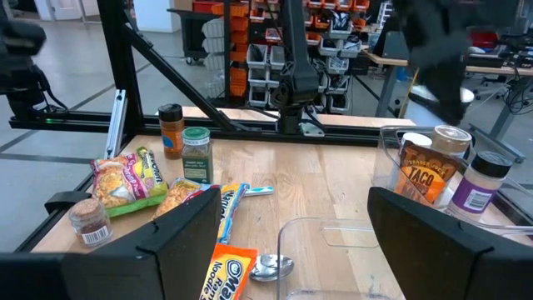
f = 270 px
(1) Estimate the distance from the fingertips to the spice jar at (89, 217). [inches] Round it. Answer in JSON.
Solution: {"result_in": 13}
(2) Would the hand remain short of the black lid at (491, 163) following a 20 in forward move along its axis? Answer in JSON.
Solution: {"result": false}
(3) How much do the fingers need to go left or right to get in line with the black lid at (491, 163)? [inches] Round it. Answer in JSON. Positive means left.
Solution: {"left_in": -12}
